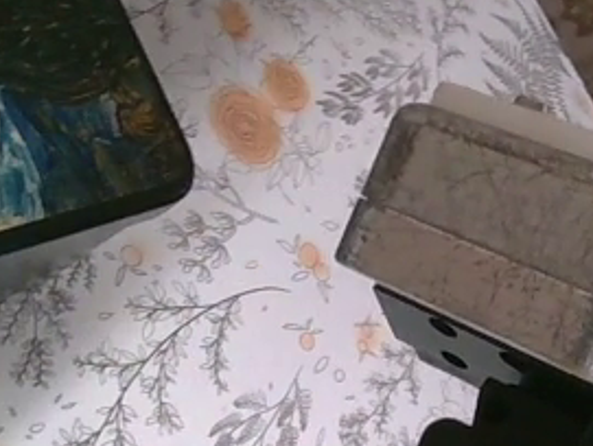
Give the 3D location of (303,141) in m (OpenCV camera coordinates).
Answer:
(0.004, -0.039, 0.425)

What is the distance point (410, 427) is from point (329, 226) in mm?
105

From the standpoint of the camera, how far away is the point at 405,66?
509 mm

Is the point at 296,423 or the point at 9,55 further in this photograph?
the point at 296,423

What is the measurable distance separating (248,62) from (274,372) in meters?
0.151

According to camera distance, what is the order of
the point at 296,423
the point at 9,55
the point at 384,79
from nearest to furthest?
the point at 9,55
the point at 296,423
the point at 384,79

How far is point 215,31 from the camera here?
0.412m

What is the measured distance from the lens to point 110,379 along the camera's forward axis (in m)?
0.309

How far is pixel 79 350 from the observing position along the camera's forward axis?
306 millimetres

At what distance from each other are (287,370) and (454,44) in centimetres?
27.9

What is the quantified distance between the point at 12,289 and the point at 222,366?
92 millimetres

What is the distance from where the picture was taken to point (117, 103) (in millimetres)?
246

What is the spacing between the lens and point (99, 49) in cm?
24.9

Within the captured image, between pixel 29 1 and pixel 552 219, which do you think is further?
pixel 29 1

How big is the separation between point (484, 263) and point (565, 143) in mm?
17

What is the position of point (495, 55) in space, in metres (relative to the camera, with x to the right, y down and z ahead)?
(0.135, -0.112, 0.586)

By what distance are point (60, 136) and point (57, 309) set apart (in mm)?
96

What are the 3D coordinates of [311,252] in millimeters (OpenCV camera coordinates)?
(8, 14, 401)

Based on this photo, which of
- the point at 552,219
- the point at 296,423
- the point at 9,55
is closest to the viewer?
the point at 552,219

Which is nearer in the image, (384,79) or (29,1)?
(29,1)

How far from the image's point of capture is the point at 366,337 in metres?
0.405

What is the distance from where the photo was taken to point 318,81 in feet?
1.472

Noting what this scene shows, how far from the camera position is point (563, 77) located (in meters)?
0.649
